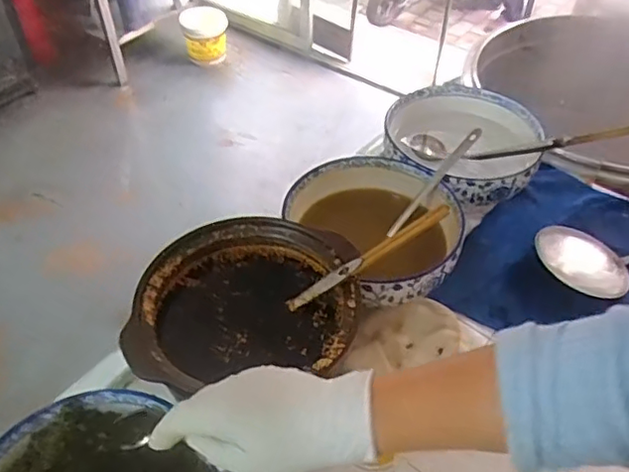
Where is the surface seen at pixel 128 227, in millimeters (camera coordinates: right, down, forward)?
(-676, -31, 2189)

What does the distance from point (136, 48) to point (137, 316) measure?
1967mm

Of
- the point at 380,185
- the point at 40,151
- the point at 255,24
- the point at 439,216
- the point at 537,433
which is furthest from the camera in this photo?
the point at 255,24

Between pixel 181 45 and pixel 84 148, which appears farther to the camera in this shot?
pixel 181 45

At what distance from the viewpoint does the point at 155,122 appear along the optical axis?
2173 millimetres

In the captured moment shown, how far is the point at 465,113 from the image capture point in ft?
3.142

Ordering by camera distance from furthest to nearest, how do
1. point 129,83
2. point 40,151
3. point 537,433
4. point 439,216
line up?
point 129,83 → point 40,151 → point 439,216 → point 537,433

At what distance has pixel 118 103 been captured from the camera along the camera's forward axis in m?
2.146

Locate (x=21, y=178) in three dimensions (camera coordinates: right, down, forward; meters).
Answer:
(-0.981, -0.191, 2.017)

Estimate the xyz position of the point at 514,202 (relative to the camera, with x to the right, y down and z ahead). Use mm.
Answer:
(305, -51, 921)

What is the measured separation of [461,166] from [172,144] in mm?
1453

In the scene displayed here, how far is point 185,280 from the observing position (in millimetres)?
659

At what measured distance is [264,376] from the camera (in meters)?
0.462

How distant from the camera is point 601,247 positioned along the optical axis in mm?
854

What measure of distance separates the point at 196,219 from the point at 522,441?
1848 mm

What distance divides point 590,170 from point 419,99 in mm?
289

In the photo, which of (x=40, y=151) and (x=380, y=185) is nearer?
(x=380, y=185)

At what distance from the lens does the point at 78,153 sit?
2.058 m

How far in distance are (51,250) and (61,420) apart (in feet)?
5.730

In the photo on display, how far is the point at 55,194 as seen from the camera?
207.9 cm

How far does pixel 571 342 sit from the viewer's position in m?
0.391

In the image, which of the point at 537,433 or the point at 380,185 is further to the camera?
the point at 380,185

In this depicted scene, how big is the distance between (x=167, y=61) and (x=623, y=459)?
232.1cm
